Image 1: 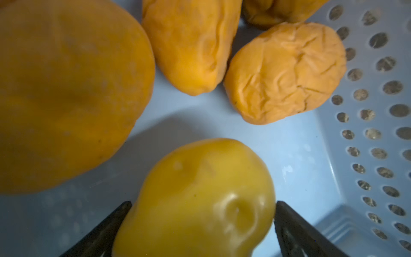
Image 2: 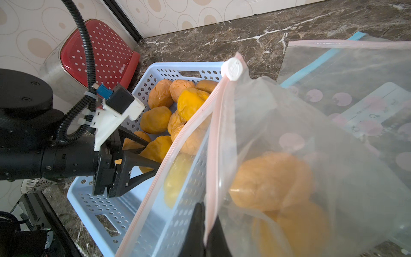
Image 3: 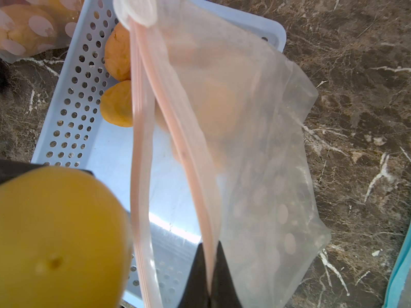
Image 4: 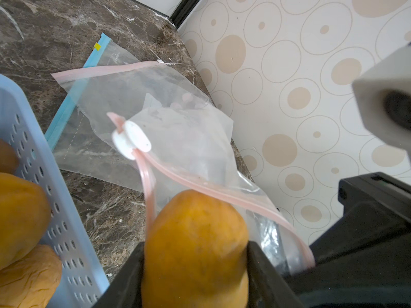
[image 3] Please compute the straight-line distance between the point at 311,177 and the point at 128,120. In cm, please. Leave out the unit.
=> 27.7
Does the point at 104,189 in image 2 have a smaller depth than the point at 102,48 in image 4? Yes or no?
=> Yes.
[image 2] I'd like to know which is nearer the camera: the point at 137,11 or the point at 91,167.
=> point at 91,167
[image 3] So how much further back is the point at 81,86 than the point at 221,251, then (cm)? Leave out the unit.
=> 17.0
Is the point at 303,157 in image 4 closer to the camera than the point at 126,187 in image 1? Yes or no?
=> No.
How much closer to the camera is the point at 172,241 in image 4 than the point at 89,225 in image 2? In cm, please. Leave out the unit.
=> 16.1
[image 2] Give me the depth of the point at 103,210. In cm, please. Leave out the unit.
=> 27.7
